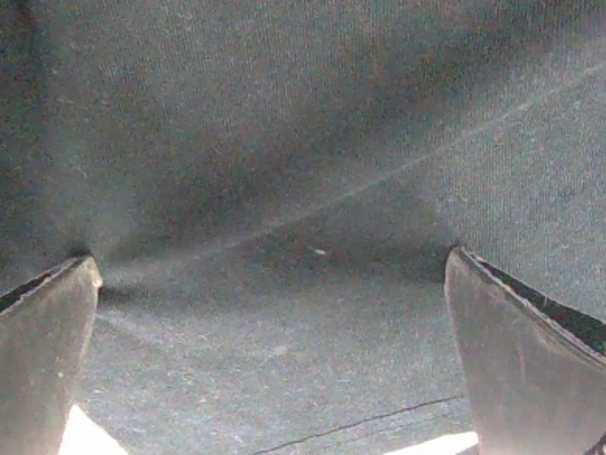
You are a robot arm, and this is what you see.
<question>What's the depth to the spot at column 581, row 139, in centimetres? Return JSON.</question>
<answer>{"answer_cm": 13.8}</answer>
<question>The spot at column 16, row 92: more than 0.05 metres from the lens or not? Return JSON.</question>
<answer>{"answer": true}</answer>
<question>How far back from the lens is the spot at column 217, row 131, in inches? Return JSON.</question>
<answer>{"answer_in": 5.0}</answer>
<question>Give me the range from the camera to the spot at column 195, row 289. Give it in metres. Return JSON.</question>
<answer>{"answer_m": 0.149}</answer>
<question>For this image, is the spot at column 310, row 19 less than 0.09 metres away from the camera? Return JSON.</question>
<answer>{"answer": false}</answer>
